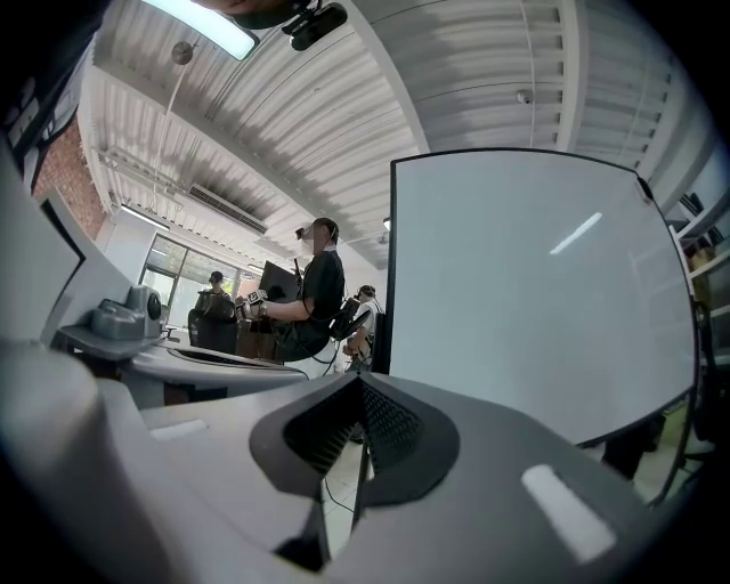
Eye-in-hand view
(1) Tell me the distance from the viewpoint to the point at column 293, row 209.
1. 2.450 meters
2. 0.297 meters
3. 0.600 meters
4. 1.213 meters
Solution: 1. 2.450 meters
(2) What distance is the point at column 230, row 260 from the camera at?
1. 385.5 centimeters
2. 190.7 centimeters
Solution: 1. 385.5 centimeters
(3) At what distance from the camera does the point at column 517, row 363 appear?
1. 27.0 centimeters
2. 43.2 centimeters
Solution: 1. 27.0 centimeters
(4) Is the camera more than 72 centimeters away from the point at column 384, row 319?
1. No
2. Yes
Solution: 1. No
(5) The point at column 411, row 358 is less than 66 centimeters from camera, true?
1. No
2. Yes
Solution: 2. Yes
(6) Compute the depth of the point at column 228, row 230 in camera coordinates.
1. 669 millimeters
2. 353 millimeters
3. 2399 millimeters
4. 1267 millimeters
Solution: 3. 2399 millimeters
